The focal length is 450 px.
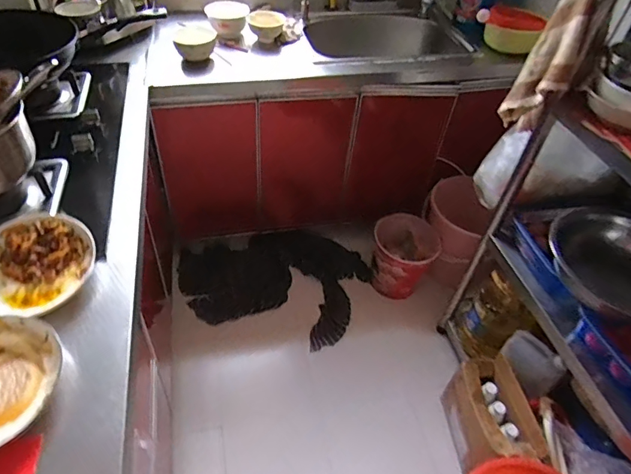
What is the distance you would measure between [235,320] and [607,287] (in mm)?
1098

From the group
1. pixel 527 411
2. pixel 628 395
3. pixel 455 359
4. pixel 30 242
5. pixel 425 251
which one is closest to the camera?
pixel 30 242

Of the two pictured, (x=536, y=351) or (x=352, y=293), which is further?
(x=352, y=293)

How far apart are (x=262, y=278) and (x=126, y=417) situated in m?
1.160

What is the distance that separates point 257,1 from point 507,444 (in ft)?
5.283

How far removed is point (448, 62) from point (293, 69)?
54.7cm

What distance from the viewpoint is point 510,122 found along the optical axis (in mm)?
1157

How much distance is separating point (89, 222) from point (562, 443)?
4.327ft

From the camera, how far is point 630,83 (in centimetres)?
87.0

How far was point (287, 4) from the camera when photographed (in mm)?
1624

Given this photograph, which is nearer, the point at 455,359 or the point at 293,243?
the point at 455,359

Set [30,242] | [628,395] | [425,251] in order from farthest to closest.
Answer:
[425,251]
[628,395]
[30,242]

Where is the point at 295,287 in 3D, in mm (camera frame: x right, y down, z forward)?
(-82, 196, 1756)

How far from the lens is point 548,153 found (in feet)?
3.735

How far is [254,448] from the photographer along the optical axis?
1320 millimetres

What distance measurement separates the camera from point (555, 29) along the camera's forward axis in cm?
95.2

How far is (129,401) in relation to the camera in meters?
0.634

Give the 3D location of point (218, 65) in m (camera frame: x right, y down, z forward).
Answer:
(-0.299, -0.526, 1.349)

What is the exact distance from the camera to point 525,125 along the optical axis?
1.118m

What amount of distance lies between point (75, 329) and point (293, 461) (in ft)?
2.813

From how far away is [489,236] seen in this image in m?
1.284

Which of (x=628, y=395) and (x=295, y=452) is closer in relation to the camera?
(x=628, y=395)

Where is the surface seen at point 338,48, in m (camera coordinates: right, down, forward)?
(0.090, -0.763, 1.811)
